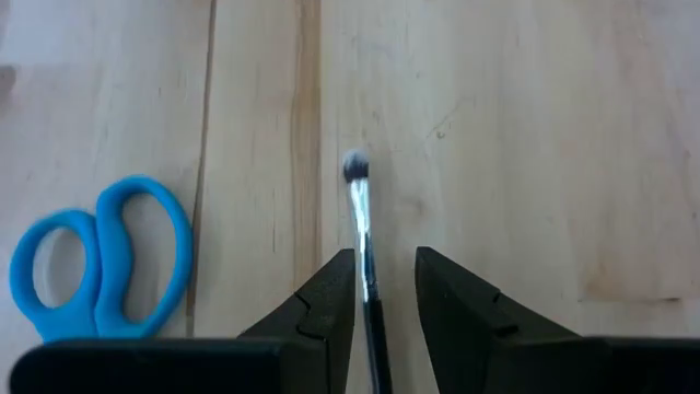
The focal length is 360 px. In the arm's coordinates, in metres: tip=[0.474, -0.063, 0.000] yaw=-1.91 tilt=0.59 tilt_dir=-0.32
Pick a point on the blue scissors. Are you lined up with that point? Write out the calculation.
Blue scissors: pixel (89, 317)
Going straight down, the gripper lands at: (382, 264)
Gap right in the image: about -0.096 m
Gap up in the image: about -0.018 m
Image right, in the arm's axes = (cos(yaw), sin(yaw)) = (cos(-1.91), sin(-1.91)) = (-0.333, -0.943)
Image up, in the arm's axes = (-sin(yaw), cos(yaw)) = (0.943, -0.333)
Move = gap right * image right + gap up * image up = -0.096 * (-0.333, -0.943) + (-0.018) * (0.943, -0.333) = (0.015, 0.097) m
Goal = tip + move = (0.474, -0.063) + (0.015, 0.097) = (0.489, 0.034) m
Distance to move = sqrt(0.015^2 + 0.097^2) = 0.098 m
Lined up (within 0.02 m)? 0.098 >= 0.02, so no
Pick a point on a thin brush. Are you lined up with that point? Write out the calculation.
Thin brush: pixel (356, 163)
Going straight down, the gripper lands at: (382, 264)
Gap right in the image: about -0.009 m
Gap up in the image: about 0.036 m
Image right, in the arm's axes = (cos(yaw), sin(yaw)) = (cos(-1.91), sin(-1.91)) = (-0.333, -0.943)
Image up, in the arm's axes = (-sin(yaw), cos(yaw)) = (0.943, -0.333)
Move = gap right * image right + gap up * image up = -0.009 * (-0.333, -0.943) + 0.036 * (0.943, -0.333) = (0.037, -0.004) m
Goal = tip + move = (0.474, -0.063) + (0.037, -0.004) = (0.511, -0.067) m
Distance to move = sqrt(0.037^2 + (-0.004)^2) = 0.037 m
Lined up (within 0.02 m)? 0.037 >= 0.02, so no
